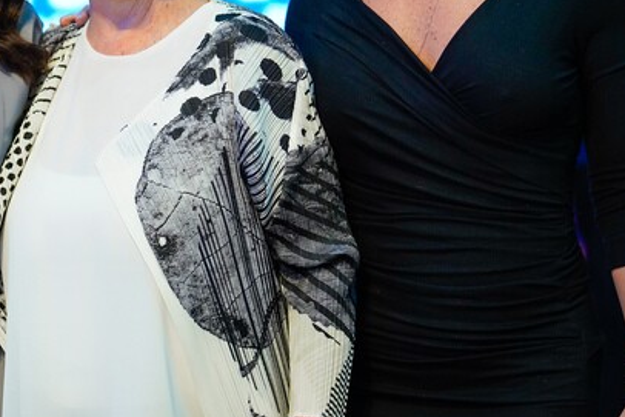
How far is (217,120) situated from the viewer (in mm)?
1809

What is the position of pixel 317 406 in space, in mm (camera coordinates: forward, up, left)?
(1841, -232, -6)

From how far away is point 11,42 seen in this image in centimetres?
206

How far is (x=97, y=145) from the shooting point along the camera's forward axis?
6.11 feet

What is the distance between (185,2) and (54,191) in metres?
0.29

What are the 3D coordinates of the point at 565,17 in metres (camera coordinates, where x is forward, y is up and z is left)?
(1.93, 0.23, -0.31)

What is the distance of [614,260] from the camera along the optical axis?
2.00m

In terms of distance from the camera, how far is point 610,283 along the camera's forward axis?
3.02 meters

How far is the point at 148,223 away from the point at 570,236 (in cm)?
56

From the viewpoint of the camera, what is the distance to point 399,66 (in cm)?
194

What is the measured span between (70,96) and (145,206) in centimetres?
24

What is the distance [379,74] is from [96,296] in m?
0.45

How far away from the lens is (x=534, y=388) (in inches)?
77.7

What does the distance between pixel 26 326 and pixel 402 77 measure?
55 centimetres

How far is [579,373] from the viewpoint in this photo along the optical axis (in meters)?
1.98

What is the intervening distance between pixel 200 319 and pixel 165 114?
0.80 feet

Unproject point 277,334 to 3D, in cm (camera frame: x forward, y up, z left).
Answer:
(188, -15, 4)

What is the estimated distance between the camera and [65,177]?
6.12ft
